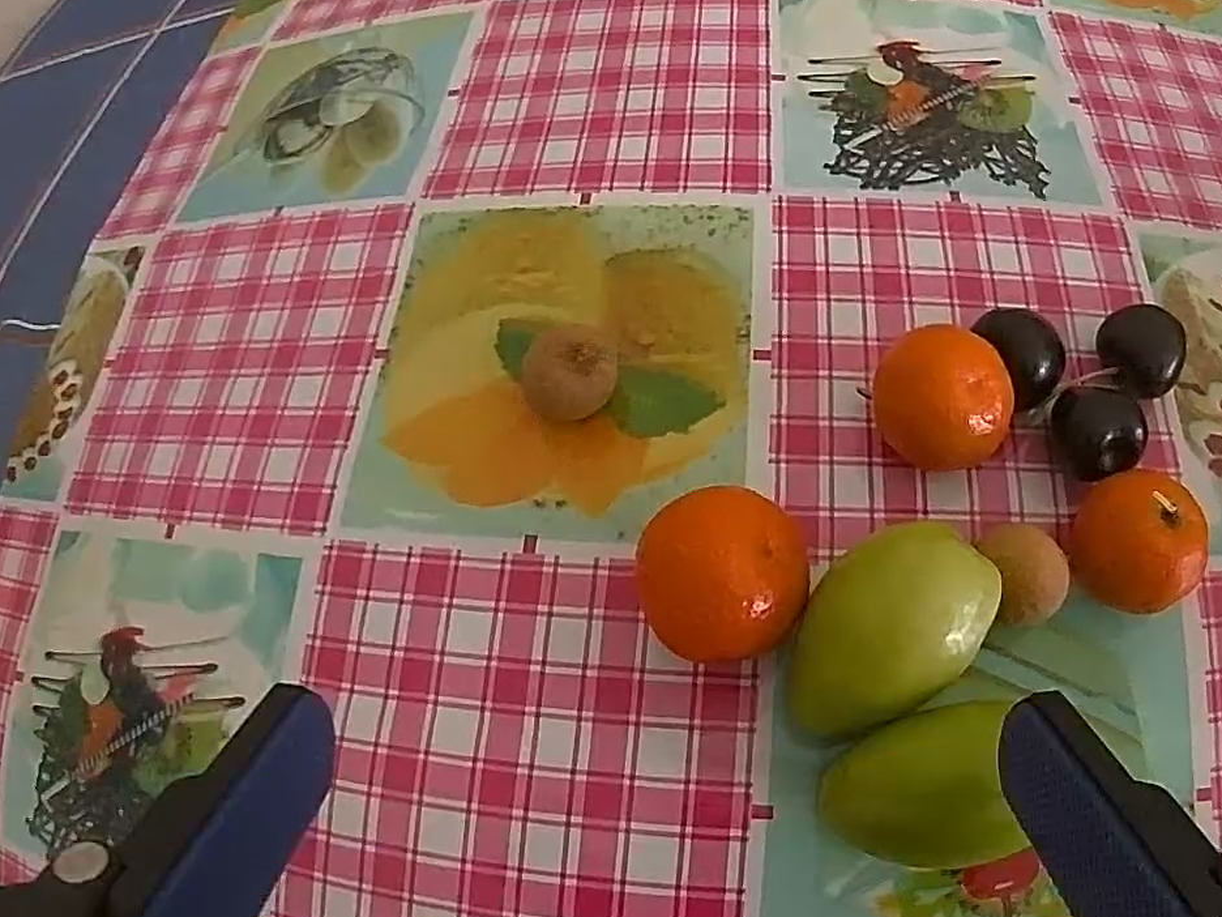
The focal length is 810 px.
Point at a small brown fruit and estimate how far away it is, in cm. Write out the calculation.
Location: (569, 365)
Endpoints: (568, 325), (568, 422)
Span in pixels = 422 - 325 = 97 px
Actual span ≈ 2.6 cm
Distance = focal length * actual span / span in pixels = 810 * 2.6 / 97 = 21.7 cm
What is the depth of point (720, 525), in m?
0.17
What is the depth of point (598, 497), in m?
0.21
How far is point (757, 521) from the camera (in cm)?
17.1
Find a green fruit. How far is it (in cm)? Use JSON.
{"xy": [904, 611], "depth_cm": 15.7}
